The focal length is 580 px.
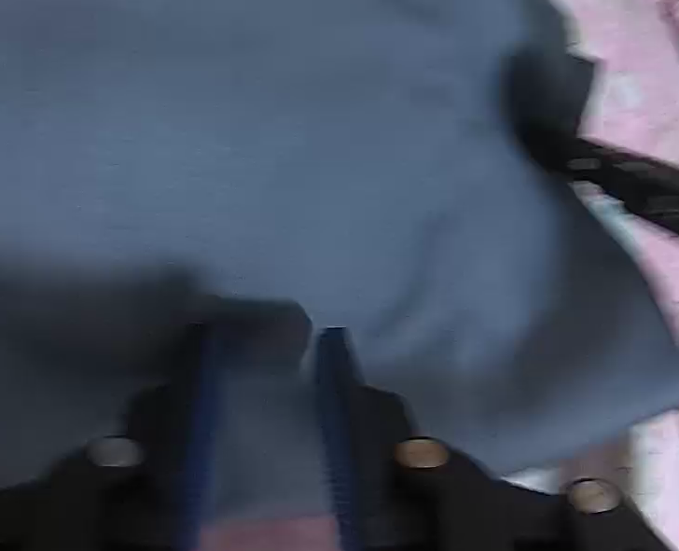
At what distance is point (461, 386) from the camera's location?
15.7 centimetres

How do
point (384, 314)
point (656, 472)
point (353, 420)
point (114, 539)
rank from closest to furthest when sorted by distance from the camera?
point (114, 539)
point (353, 420)
point (384, 314)
point (656, 472)

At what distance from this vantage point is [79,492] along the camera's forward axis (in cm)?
6.8

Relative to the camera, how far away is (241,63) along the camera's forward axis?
0.137 metres

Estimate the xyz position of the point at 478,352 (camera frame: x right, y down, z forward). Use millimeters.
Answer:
(40, 23, 163)

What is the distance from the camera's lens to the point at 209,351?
0.361 feet

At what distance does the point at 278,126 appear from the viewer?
0.142 m

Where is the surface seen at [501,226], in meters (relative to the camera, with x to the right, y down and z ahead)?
(0.053, -0.015, 0.181)

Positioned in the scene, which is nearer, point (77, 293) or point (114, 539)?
point (114, 539)

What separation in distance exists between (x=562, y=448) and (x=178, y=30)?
162mm

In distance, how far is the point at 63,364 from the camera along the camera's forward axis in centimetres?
10.4

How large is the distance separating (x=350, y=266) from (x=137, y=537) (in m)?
0.094

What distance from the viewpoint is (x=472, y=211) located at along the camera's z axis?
0.575 feet

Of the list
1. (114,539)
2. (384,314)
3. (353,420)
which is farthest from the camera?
(384,314)

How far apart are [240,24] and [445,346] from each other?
104 millimetres

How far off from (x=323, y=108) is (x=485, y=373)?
0.088 metres

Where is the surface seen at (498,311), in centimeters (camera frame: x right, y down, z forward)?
(4.8, 1.2, 17.1)

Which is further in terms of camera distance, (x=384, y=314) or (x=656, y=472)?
(x=656, y=472)

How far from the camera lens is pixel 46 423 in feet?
0.327

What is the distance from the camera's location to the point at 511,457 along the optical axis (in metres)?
0.155

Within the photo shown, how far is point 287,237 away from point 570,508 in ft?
0.299

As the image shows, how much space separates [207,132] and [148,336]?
49mm

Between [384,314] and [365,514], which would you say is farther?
[384,314]
